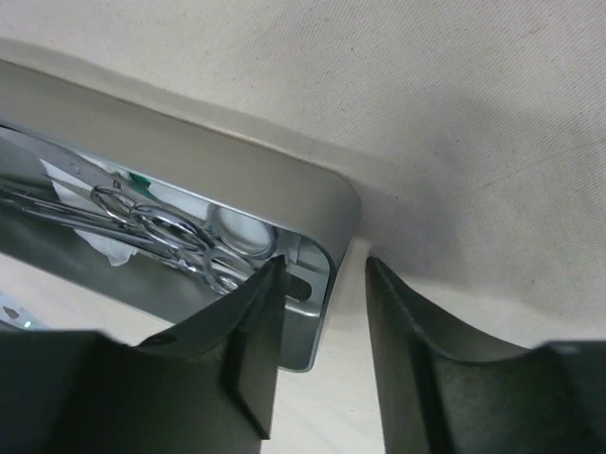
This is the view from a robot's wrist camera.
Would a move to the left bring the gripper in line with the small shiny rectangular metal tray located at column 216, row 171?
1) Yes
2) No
1)

